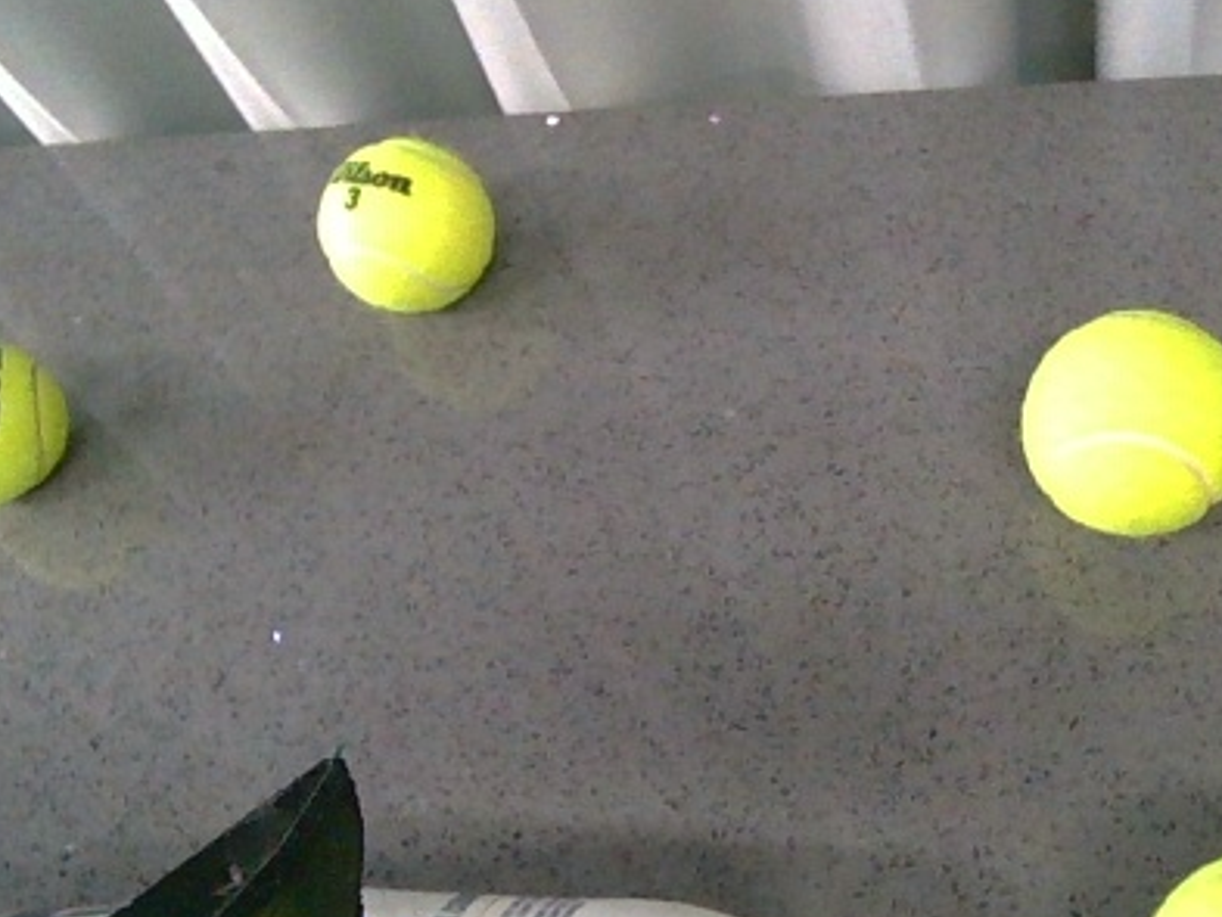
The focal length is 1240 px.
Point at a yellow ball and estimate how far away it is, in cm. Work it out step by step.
Position in the image: (402, 212)
Endpoints: (318, 225), (492, 225)
Size in the image = 492 - 318 = 174 px
True size ≈ 6.7 cm
Distance = focal length × true size / size in the image = 1240 × 6.7 / 174 = 47.7 cm
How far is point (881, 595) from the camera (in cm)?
39.9
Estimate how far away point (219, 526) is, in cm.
48.1
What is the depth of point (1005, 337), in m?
0.448
